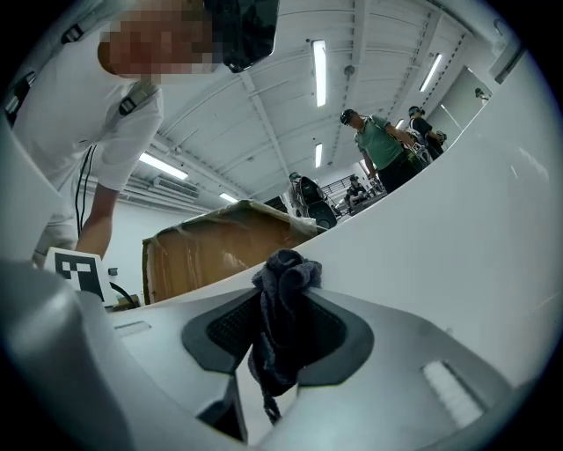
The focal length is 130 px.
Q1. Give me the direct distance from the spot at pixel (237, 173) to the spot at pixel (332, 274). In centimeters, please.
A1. Roughly 394.0 cm in a straight line.

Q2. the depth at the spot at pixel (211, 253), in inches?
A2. Looks like 8.7 in.

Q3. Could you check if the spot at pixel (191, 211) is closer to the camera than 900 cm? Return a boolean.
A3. true

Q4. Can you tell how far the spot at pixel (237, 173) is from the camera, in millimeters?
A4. It's about 3554 mm away.

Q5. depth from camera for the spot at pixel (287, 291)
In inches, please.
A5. Depth: 3.6 in.

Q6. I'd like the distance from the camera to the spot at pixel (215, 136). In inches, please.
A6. Around 84.7 in.

